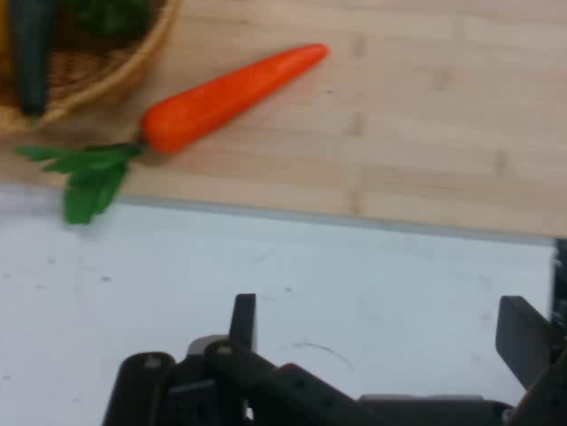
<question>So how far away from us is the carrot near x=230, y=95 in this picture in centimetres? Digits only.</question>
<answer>43.7</answer>
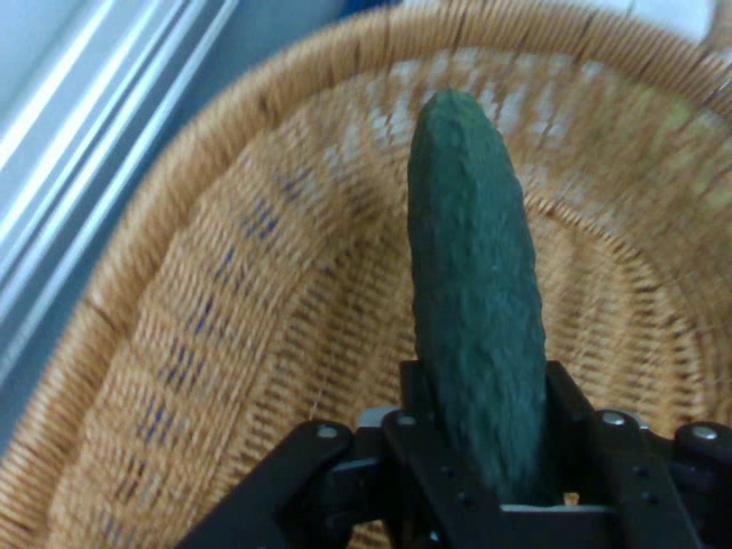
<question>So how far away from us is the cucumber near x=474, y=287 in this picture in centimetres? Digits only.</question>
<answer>15.8</answer>
